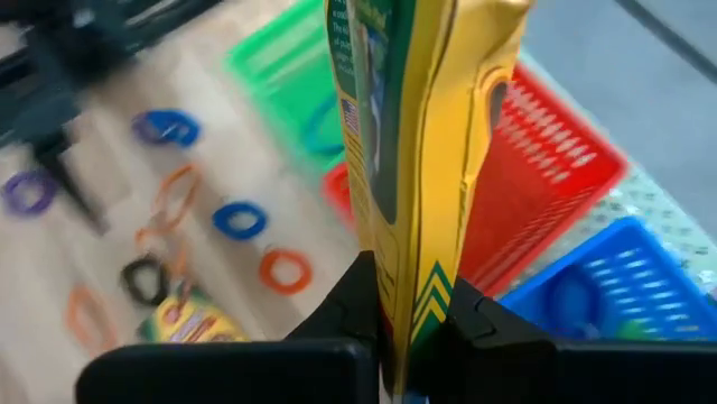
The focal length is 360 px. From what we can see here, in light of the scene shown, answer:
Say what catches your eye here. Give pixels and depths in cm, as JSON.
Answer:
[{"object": "yellow-and-green crayon box", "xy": [404, 146], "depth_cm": 5.3}, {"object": "green chevron", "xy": [431, 293], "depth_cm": 6.3}]

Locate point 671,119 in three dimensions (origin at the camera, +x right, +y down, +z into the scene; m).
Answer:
(1.026, -0.271, 1.192)

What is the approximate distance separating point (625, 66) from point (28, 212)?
161.2cm

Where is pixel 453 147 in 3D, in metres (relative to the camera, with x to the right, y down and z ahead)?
(0.013, -0.008, 0.052)

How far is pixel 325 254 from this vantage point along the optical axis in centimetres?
39.8

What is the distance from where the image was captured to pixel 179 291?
382 mm

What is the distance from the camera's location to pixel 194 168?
430 mm

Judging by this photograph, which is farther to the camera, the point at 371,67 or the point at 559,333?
the point at 559,333

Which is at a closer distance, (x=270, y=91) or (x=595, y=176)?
(x=595, y=176)

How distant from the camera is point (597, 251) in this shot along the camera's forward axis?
0.704 ft

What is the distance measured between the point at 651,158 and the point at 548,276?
1.28m

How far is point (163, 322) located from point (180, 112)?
0.804 feet

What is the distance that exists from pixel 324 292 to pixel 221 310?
11.2 centimetres

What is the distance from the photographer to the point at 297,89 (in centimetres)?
45.6

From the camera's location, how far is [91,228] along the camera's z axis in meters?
0.41

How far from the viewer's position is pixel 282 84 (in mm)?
459

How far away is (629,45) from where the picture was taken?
4.137 feet

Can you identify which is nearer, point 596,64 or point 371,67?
point 371,67
